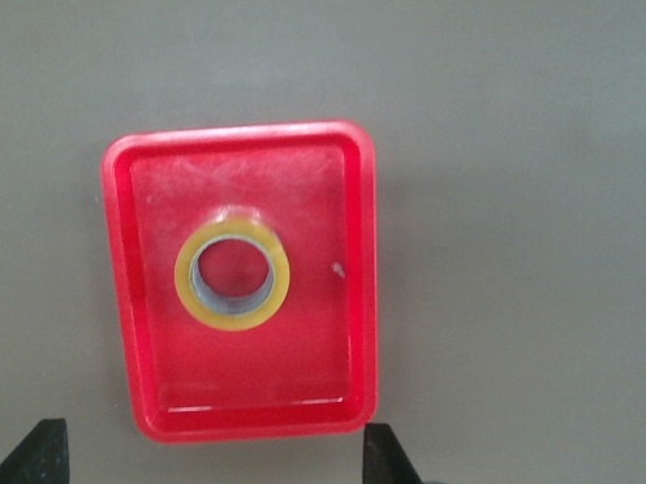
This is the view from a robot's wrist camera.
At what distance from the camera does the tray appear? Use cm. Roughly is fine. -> About 56 centimetres
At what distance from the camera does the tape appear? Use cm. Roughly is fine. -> About 50 centimetres
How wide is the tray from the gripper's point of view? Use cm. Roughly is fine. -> About 26 centimetres
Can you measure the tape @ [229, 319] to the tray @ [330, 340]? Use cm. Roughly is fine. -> About 12 centimetres
